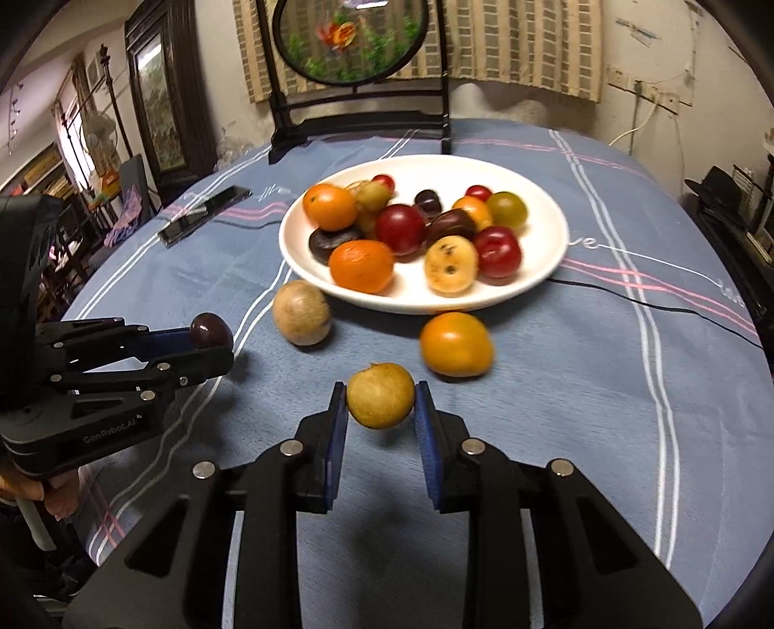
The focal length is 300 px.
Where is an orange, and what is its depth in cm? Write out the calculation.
Position in the image: (361, 265)
Edges: (328, 263), (393, 269)
Span in the image = √((393 - 328)² + (269 - 263)²) = 65 px
Real span ≈ 4.4 cm
Distance from the camera = focal length × real span / span in the image = 300 × 4.4 / 65 = 20.3 cm
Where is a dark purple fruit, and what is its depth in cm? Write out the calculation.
Position in the image: (323, 243)
Edges: (312, 253), (351, 226)
Span in the image = √((351 - 312)² + (253 - 226)²) = 47 px
Real span ≈ 3.8 cm
Distance from the camera = focal length × real span / span in the image = 300 × 3.8 / 47 = 24.3 cm
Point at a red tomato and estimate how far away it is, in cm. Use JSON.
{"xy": [482, 193], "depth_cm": 25.6}
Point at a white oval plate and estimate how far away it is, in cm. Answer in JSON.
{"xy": [544, 241], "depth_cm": 22.1}
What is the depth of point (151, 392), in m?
0.09
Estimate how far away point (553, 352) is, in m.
0.17
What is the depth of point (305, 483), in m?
0.07
